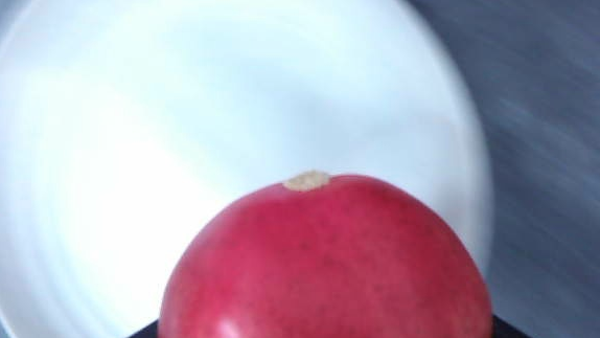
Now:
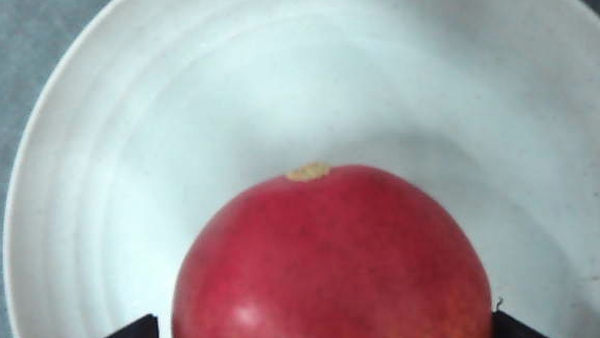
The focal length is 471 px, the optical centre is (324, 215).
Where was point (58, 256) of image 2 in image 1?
[13, 214]
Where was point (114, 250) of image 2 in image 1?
[60, 208]
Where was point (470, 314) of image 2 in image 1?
on the gripper
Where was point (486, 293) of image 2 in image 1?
on the gripper
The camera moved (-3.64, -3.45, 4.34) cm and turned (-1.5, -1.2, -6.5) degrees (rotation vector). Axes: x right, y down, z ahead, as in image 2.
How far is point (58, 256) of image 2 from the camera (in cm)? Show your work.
In image 1: (13, 214)
Lens distortion: small
With the camera's turn undone = (13, 214) rotated by (1.5, 1.2, 6.5) degrees = (29, 168)
Shift in y = 168 - 256 = -88 px
Pixels from centre = 168 - 215 = -47 px
Depth = (focal length × move down - pixels from centre × move ahead) / shift = (471 × (-3.45) - (-47) × 4.34) / (-88) = (-1624.95 - (-203.98)) / (-88) = -1420.97 / (-88) = 16.1 cm
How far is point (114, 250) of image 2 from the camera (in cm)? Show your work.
In image 1: (60, 208)
Lens distortion: small
With the camera's turn undone = (60, 208) rotated by (1.5, 1.2, 6.5) degrees = (76, 167)
Shift in y = 167 - 250 = -83 px
Pixels from centre = 167 - 215 = -48 px
Depth = (focal length × move down - pixels from centre × move ahead) / shift = (471 × (-3.45) - (-48) × 4.34) / (-83) = (-1624.95 - (-208.32)) / (-83) = -1416.63 / (-83) = 17.1 cm
